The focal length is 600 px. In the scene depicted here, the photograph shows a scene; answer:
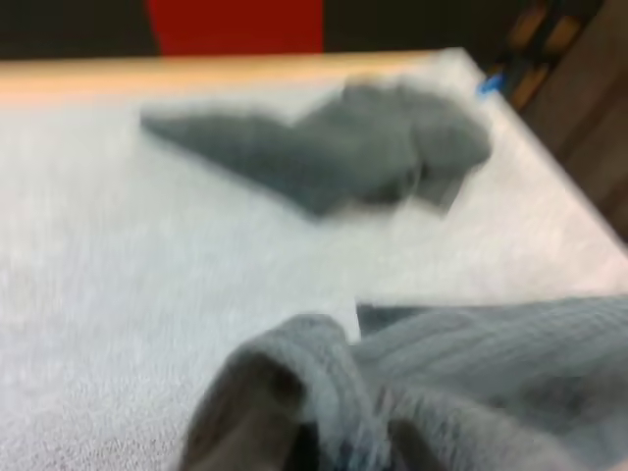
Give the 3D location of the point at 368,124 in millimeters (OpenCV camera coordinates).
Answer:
(37, -109, 532)

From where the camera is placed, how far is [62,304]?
396mm

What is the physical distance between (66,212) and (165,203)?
2.74 inches

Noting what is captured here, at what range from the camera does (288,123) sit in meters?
0.529

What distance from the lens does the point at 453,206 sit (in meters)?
0.560

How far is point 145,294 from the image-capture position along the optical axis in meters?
0.418

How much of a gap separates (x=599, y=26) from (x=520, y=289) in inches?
22.55

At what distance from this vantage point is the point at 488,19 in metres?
0.754

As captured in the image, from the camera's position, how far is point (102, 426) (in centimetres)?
36.5

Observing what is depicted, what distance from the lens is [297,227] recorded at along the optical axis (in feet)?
1.605

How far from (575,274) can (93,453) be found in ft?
1.430

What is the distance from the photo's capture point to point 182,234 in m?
0.451

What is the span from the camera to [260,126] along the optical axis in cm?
50.8

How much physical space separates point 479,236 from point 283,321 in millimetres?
214

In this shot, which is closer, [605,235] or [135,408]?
[135,408]

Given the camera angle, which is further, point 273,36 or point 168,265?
point 273,36

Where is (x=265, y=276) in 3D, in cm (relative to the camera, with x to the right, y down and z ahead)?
(-4.6, 2.3, 45.5)

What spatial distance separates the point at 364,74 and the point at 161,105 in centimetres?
21.4

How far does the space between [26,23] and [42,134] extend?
120 millimetres

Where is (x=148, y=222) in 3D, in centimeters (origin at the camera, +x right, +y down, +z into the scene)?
(-13.3, -1.8, 44.7)
